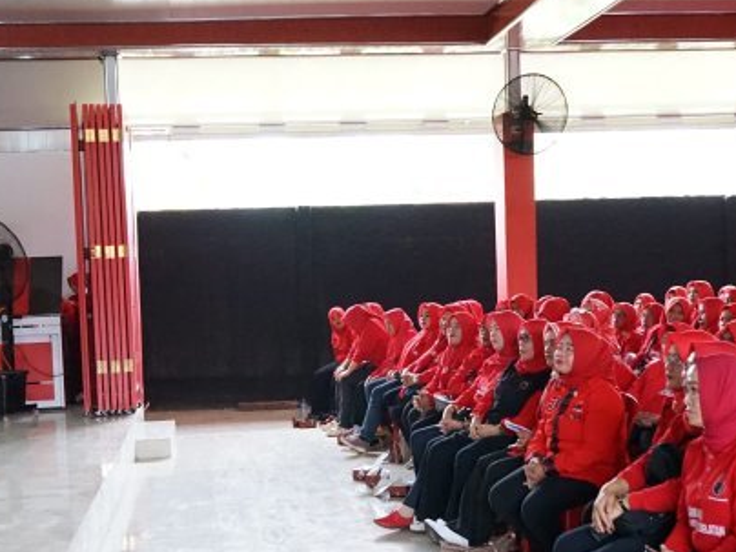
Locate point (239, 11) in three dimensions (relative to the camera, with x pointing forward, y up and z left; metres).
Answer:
(7.24, 1.89, 0.92)

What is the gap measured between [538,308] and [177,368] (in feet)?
14.2

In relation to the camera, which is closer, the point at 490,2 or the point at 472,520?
the point at 472,520

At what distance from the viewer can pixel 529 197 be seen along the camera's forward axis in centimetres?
770

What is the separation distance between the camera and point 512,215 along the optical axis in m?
7.66

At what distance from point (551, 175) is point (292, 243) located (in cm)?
273

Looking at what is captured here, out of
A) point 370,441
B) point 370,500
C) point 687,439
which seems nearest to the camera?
point 687,439

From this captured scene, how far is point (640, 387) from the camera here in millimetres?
4025

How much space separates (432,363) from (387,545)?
5.98 feet

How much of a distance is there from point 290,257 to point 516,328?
5.08 metres

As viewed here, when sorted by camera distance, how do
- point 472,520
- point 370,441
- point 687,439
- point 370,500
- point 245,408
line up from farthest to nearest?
point 245,408 > point 370,441 > point 370,500 > point 472,520 > point 687,439

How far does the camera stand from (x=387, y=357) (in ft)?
22.9

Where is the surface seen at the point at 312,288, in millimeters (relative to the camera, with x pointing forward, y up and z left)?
(9588, -124, 534)

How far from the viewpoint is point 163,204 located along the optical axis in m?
9.61

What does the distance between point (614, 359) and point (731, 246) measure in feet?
21.7

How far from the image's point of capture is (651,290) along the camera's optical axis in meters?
10.1

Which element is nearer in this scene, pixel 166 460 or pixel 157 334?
pixel 166 460

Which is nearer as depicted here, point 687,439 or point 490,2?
point 687,439

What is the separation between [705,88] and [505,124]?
3.93m

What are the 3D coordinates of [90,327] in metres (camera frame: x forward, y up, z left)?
(7.59, -0.39, 2.13)

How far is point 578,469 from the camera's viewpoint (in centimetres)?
358

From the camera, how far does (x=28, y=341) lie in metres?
7.87

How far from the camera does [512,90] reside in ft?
22.4
